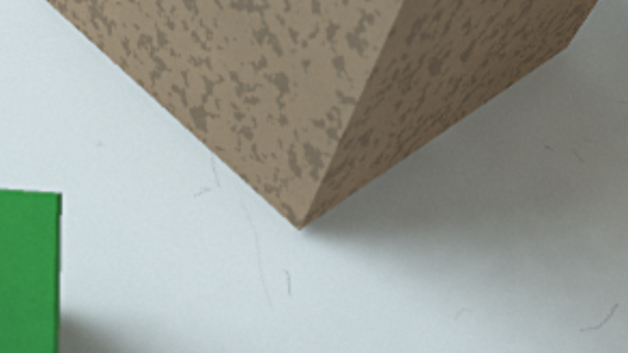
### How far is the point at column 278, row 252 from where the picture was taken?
17.4 cm.

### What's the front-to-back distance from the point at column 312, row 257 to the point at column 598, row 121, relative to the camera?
6.9 cm.

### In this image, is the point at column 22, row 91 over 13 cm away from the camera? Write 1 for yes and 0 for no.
1

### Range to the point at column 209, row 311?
15.9 cm.

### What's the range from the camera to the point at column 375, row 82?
15.4 cm.

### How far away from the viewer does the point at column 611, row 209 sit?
21.9 cm.

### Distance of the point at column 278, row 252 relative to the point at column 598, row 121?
11.9 cm.

